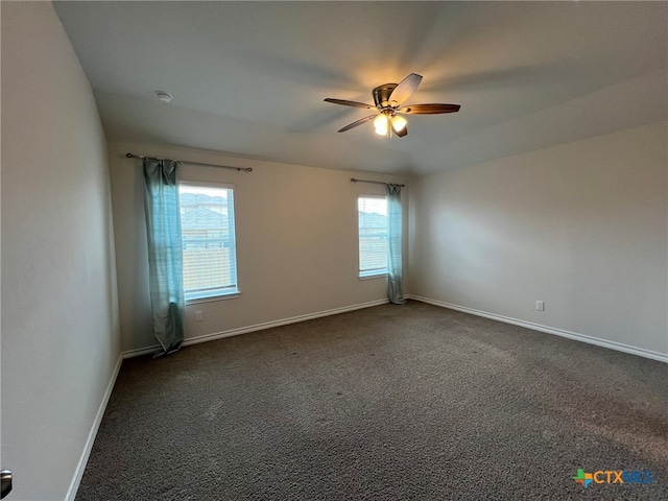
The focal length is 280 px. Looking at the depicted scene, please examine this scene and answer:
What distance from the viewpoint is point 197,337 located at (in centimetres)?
357

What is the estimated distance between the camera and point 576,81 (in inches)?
97.1

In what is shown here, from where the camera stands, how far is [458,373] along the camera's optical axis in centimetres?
273

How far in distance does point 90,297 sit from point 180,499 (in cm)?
145

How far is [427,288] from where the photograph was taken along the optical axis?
5.39m

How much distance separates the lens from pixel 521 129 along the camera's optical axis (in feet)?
11.3

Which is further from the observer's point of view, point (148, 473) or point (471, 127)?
point (471, 127)

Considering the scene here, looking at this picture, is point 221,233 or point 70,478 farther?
point 221,233

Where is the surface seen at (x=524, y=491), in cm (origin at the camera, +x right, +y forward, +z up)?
(100, 148, -126)

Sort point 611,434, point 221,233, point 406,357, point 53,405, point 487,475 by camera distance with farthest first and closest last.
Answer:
point 221,233 → point 406,357 → point 611,434 → point 487,475 → point 53,405

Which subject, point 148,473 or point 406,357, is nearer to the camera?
point 148,473

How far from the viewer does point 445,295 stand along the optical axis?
507 centimetres

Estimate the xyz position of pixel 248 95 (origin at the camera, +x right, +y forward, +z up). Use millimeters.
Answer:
(-790, 2623, 1440)

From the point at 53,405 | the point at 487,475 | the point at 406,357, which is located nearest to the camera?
the point at 53,405

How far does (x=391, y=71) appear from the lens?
7.38 ft

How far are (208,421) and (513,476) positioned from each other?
2.00 m

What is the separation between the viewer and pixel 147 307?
331 cm

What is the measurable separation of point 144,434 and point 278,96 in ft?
9.55

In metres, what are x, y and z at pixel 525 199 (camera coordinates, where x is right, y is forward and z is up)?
(2.64, 3.90, 0.70)

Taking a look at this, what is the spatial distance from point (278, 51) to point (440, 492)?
2898 mm

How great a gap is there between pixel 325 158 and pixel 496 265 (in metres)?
3.05

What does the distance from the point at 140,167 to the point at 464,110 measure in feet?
12.0

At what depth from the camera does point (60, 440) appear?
135cm
